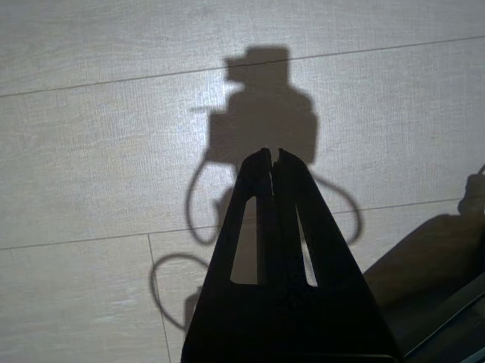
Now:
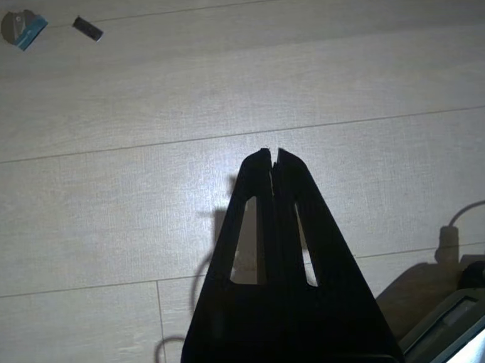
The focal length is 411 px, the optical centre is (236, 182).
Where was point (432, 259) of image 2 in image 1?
[455, 211]
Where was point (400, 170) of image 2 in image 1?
[429, 109]
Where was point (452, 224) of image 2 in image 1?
[482, 172]
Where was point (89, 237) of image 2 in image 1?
[69, 187]
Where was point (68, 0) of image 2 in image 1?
out of view
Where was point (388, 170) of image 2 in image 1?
[415, 110]
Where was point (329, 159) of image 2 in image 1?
[345, 96]
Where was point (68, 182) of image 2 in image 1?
[38, 125]
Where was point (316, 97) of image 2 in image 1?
[334, 17]
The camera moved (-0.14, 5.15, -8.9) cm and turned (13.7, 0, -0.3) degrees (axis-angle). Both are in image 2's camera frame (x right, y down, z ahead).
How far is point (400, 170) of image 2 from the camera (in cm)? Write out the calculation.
In image 1: (429, 109)
Lens distortion: small
With the camera's turn undone = (429, 109) rotated by (-13.7, 0, 0.3) degrees = (427, 209)
Disparity in y = 209 - 170 = 39 px
Pixels from centre = 209 - 182 = 27 px
Depth = (focal length * move down - pixels from centre * move ahead) / disparity = (411 * 5.15 - 27 * (-8.9)) / 39 = (2116.65 - (-240.3)) / 39 = 2356.95 / 39 = 60.4 cm
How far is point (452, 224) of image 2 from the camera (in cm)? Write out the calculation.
In image 1: (482, 172)
Lens distortion: small
With the camera's turn undone = (482, 172) rotated by (-13.7, 0, 0.3) degrees = (488, 273)
Disparity in y = 273 - 224 = 49 px
Pixels from centre = 273 - 182 = 91 px
Depth = (focal length * move down - pixels from centre * move ahead) / disparity = (411 * 5.15 - 91 * (-8.9)) / 49 = (2116.65 - (-809.9)) / 49 = 2926.55 / 49 = 59.7 cm
